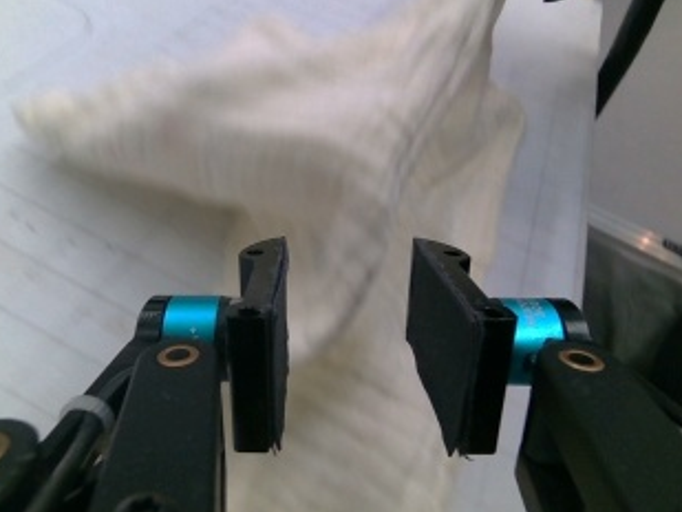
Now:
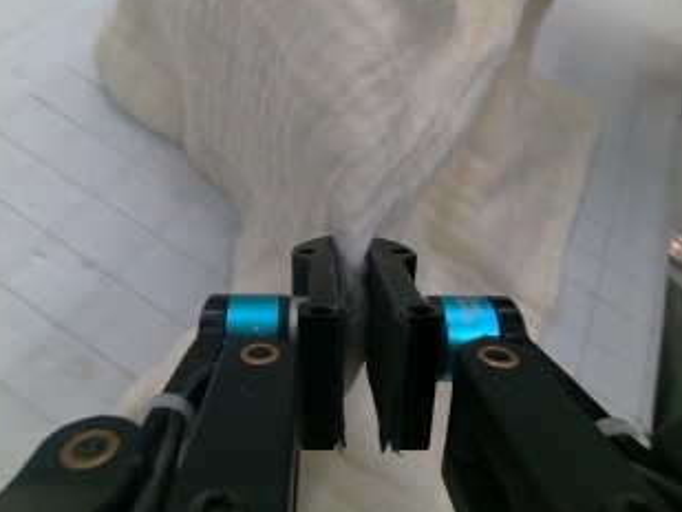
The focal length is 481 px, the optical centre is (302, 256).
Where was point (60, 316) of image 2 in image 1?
[97, 289]
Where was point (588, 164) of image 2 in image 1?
[517, 150]
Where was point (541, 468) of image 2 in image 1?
on the gripper
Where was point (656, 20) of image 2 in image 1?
[571, 31]
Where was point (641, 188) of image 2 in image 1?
[562, 166]
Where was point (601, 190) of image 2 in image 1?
[528, 170]
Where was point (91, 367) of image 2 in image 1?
[126, 325]
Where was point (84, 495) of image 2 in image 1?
on the gripper
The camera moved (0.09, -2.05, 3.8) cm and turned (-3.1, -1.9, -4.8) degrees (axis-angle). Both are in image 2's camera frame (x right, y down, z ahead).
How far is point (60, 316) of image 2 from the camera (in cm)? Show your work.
Same point in image 1: (97, 289)
Lens distortion: small
With the camera's turn undone = (97, 289) rotated by (3.1, 1.9, 4.8) degrees = (115, 246)
Disparity in y = 246 - 316 = -70 px
Pixels from centre = 246 - 256 = -10 px
Depth = (focal length * move down - pixels from centre * move ahead) / disparity = (481 * (-2.05) - (-10) * 3.8) / (-70) = (-986.05 - (-38)) / (-70) = -948.05 / (-70) = 13.5 cm
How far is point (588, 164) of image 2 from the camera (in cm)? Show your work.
Same point in image 1: (517, 150)
Lens distortion: small
With the camera's turn undone = (517, 150) rotated by (3.1, 1.9, 4.8) degrees = (549, 140)
Disparity in x = 549 - 588 = -39 px
Pixels from centre = 549 - 302 = 247 px
Depth = (focal length * move right - pixels from centre * move ahead) / disparity = (481 * 0.09 - 247 * 3.8) / (-39) = (43.29 - 938.6) / (-39) = -895.31 / (-39) = 23.0 cm
